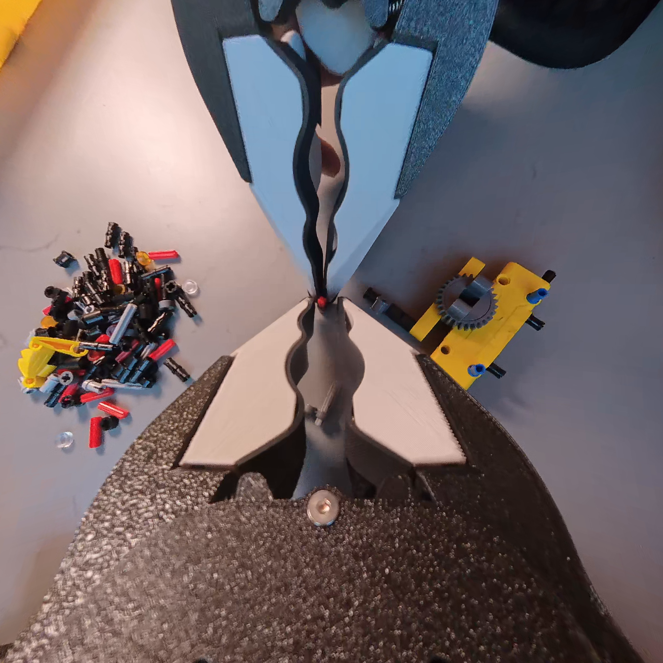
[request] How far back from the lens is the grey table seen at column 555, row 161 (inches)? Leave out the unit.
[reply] 6.7
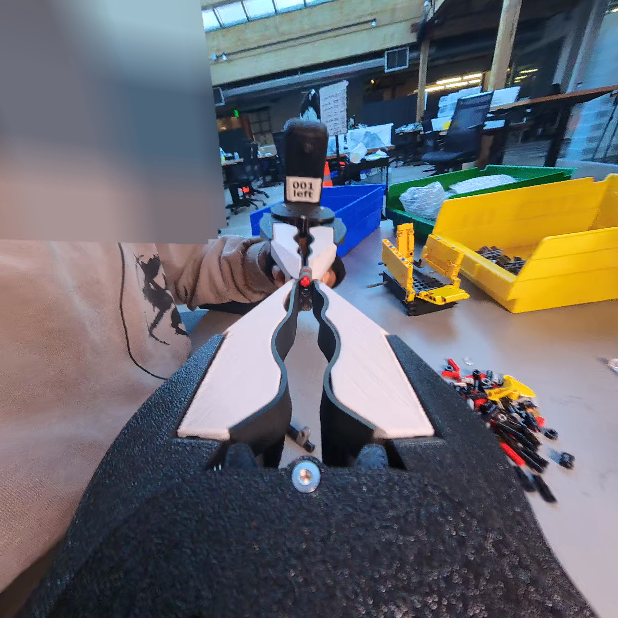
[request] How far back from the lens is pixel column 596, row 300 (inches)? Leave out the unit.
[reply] 12.4
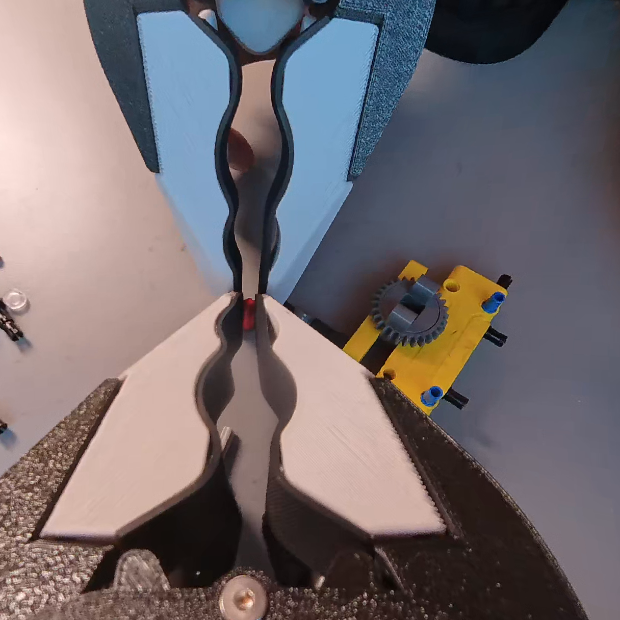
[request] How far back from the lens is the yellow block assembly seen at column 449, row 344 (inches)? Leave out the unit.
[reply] 6.6
